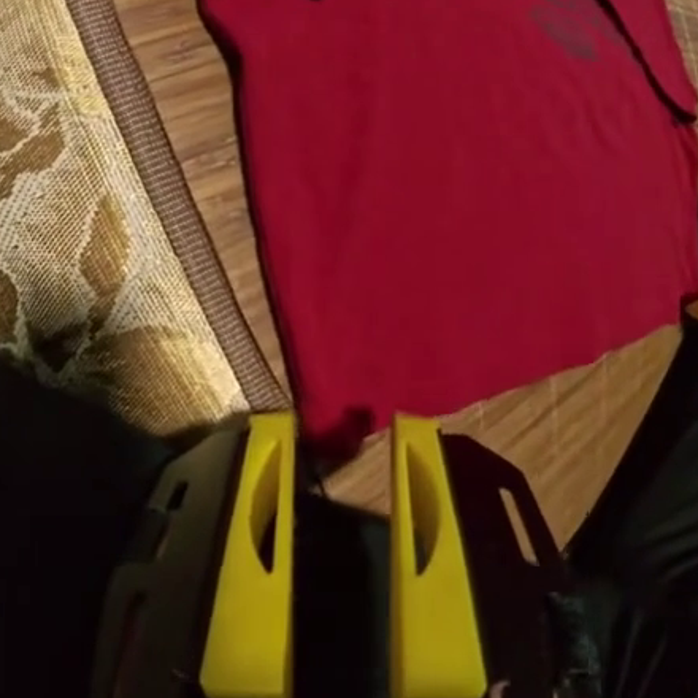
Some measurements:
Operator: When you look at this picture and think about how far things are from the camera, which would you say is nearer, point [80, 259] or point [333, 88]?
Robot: That's point [80, 259].
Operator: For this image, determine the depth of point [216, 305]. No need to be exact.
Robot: Close to 171 mm.
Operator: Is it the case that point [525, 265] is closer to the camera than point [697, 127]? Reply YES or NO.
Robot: YES.
